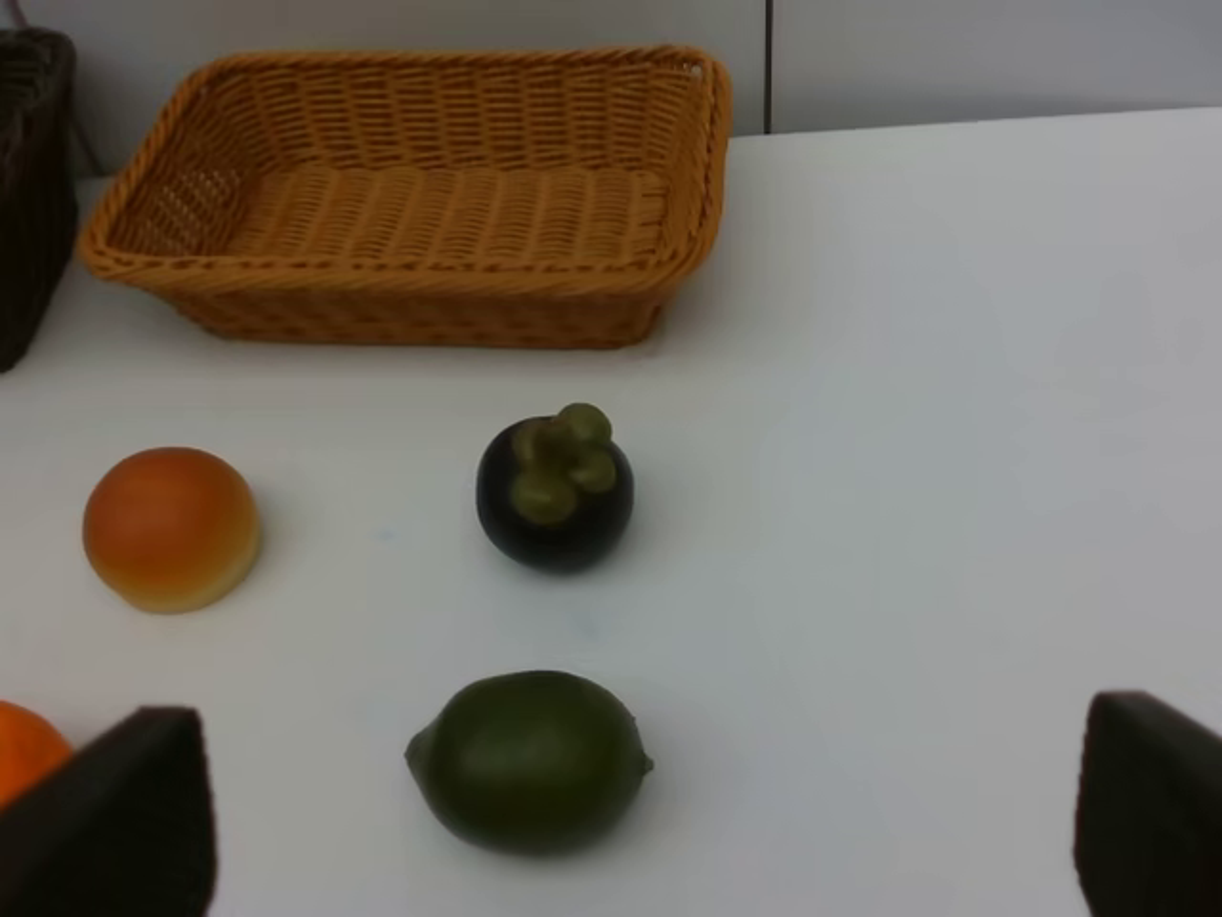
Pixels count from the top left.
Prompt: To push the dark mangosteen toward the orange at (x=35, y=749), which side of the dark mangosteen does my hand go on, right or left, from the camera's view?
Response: right

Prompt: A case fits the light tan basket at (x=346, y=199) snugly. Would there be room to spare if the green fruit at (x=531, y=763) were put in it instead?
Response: yes

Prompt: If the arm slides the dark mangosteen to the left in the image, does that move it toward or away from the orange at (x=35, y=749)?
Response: toward

